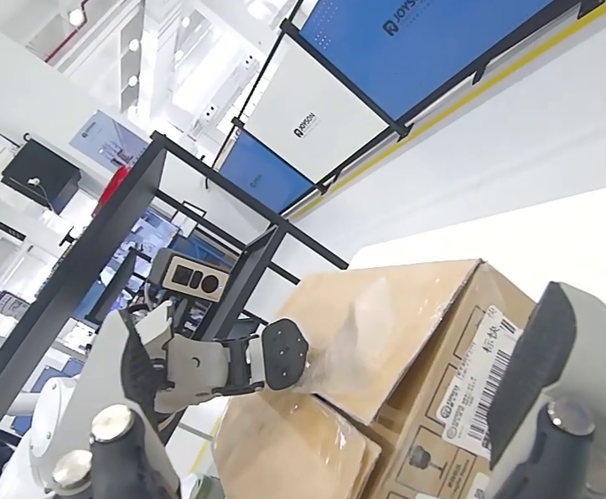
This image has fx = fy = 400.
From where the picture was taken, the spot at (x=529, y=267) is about 16 in away.
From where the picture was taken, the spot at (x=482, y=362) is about 9 in away.
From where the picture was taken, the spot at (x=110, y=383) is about 4 in away.
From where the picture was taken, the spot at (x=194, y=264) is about 15 in away.
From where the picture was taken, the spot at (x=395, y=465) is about 8 in away.
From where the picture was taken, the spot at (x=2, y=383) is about 31 in away.
